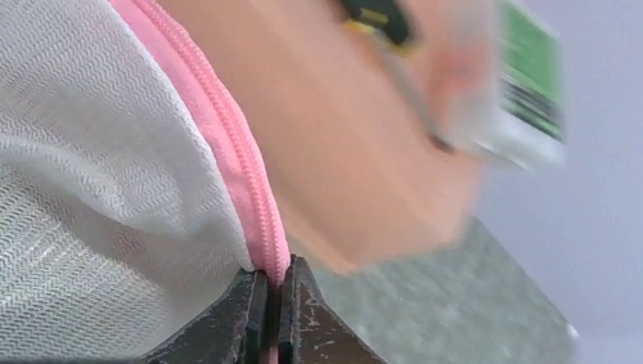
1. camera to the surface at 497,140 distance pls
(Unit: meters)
Approximately 0.36 m
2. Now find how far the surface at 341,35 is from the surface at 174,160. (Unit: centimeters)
Approximately 19 cm
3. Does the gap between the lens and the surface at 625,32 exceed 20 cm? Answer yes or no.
Yes
